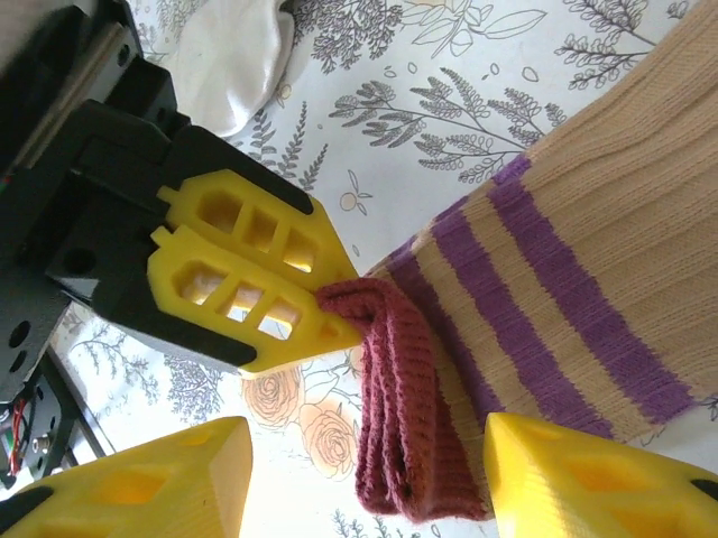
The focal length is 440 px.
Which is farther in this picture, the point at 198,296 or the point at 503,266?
the point at 503,266

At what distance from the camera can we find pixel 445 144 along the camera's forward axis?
6.26 inches

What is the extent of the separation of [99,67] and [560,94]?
5.19 inches

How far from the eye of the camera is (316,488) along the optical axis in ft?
0.584

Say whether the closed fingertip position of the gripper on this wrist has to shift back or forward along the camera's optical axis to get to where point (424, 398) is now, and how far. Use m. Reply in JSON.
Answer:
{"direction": "forward", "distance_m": 0.017}

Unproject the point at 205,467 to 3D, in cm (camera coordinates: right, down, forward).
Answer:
(-2.5, 3.2, 6.9)

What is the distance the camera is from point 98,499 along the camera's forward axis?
0.063 meters

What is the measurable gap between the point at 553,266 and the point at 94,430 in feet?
1.030

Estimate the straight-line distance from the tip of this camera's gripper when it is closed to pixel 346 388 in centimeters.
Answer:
8.2

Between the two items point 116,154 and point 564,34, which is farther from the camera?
point 564,34

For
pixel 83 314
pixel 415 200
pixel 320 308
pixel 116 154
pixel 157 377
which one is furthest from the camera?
pixel 83 314

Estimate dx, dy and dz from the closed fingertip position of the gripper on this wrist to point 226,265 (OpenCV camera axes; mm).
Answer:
(-34, -36, 13)

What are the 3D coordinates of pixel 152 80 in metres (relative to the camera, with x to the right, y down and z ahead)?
(-0.063, -0.057, 0.130)

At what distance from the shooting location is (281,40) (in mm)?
210

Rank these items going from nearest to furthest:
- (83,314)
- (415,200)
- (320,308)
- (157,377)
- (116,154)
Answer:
(116,154)
(320,308)
(415,200)
(157,377)
(83,314)

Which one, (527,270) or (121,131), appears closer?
(121,131)

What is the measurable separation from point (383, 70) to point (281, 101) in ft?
0.199

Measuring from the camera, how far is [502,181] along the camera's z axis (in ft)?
0.439

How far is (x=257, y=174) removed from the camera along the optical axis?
0.115 m

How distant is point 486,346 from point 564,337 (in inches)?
0.86

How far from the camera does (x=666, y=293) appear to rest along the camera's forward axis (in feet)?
0.374

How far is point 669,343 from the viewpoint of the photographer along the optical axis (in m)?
0.112

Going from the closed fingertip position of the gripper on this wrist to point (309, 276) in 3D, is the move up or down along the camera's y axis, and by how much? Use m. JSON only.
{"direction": "up", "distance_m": 0.034}

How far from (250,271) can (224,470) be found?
4.8 centimetres

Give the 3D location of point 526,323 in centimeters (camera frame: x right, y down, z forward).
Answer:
(4.8, 1.6, 12.7)

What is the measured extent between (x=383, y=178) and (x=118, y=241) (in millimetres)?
104

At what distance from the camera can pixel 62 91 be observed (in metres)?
0.103
